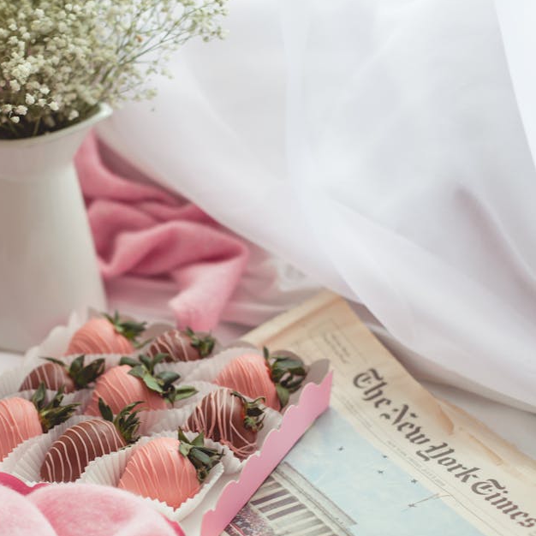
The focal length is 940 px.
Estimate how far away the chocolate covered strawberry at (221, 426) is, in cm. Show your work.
Opposite edges: (190, 413), (256, 448)
Physical span ≈ 6.1 cm
Span in the image = √((256 − 190)² + (448 − 413)²) = 75 px
Depth = focal length × physical span ÷ span in the image = 940 × 6.1 ÷ 75 = 76.5 cm
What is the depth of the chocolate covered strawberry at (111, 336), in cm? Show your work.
Opposite edges: (73, 333), (143, 334)
Physical span ≈ 6.6 cm
Span in the image = √((143 − 73)² + (334 − 333)²) = 70 px
Depth = focal length × physical span ÷ span in the image = 940 × 6.6 ÷ 70 = 88.6 cm
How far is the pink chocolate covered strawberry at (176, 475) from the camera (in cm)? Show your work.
Opposite edges: (132, 450), (206, 479)
Physical span ≈ 6.0 cm
Span in the image = √((206 − 132)² + (479 − 450)²) = 79 px
Depth = focal length × physical span ÷ span in the image = 940 × 6.0 ÷ 79 = 71.4 cm
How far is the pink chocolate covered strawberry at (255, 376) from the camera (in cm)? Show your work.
Opposite edges: (230, 360), (298, 390)
Physical span ≈ 6.4 cm
Span in the image = √((298 − 230)² + (390 − 360)²) = 74 px
Depth = focal length × physical span ÷ span in the image = 940 × 6.4 ÷ 74 = 81.3 cm
